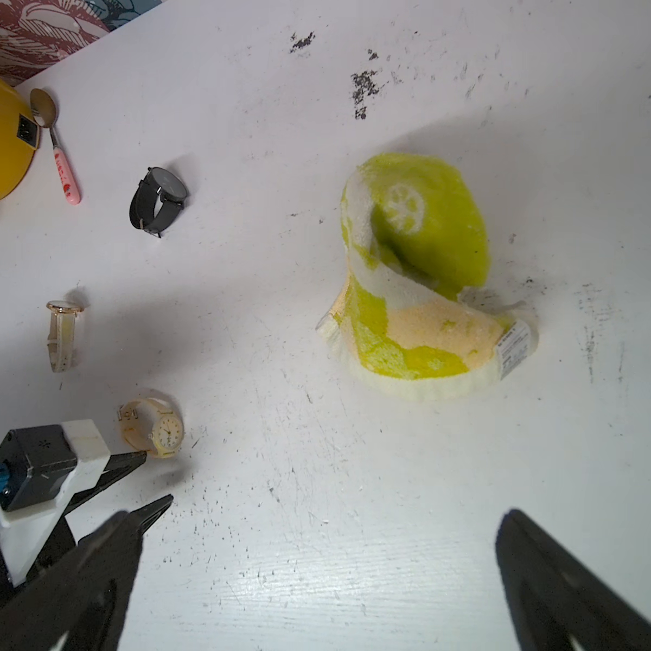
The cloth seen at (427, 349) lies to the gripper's right.
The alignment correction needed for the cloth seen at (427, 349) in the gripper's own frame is 6.3 centimeters to the right and 2.2 centimeters down.
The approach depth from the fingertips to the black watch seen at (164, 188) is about 31.6 centimeters.
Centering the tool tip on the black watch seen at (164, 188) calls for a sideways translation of 15.6 centimeters to the left.
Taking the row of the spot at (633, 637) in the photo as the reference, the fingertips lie above it.
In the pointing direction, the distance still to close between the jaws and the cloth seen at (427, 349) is 12.5 centimeters.
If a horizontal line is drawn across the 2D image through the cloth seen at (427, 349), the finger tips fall below it.
